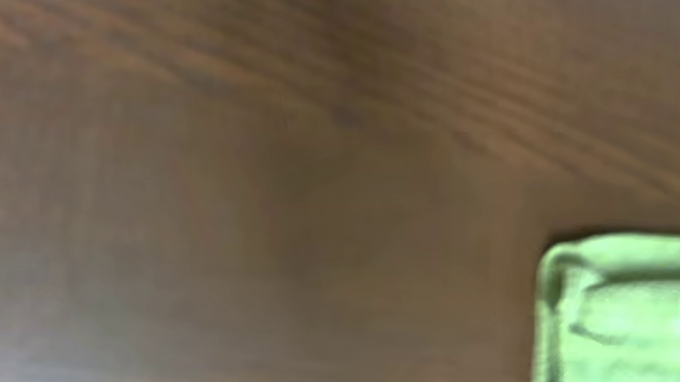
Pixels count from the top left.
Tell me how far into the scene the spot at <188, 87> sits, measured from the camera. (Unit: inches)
12.7 in.

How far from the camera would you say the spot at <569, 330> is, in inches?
14.7 in.

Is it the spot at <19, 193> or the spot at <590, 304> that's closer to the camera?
The spot at <19, 193>.

